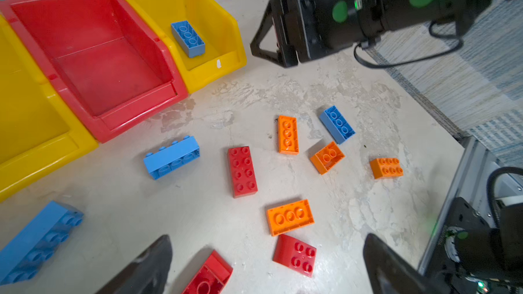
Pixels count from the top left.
Camera's view: is leftward or rightward the way to push the upturned red brick located at (x=202, y=281) so it ends up touching the red sloped brick located at (x=294, y=255)? -> rightward
In a left-right mirrored copy of the photo, which side of the flat orange brick located at (x=290, y=216) is the upturned red brick located at (x=202, y=281) on, right or left? -> right
